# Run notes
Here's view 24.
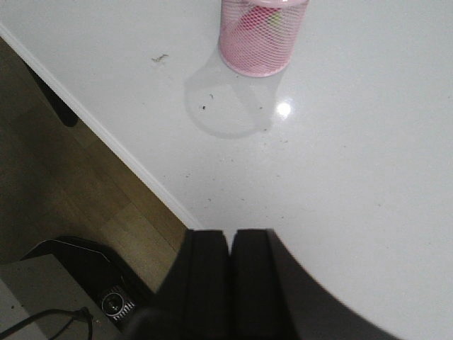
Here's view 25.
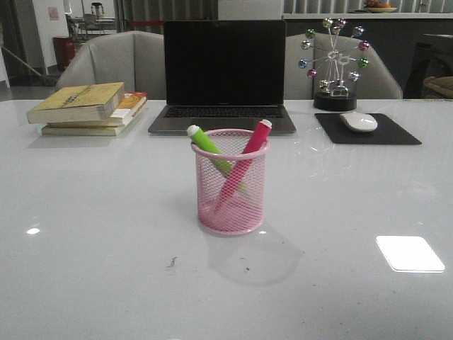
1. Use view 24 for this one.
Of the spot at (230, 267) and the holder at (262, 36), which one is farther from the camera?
the holder at (262, 36)
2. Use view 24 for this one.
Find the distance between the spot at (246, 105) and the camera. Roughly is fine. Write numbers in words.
three hundred fifty-four millimetres
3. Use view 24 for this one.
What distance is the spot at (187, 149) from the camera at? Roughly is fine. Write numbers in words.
three hundred thirty-two millimetres
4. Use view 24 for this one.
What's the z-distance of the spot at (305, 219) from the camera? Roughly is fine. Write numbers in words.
three hundred twelve millimetres
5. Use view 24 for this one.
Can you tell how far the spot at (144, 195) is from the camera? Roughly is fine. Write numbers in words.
one thousand one hundred twenty-two millimetres
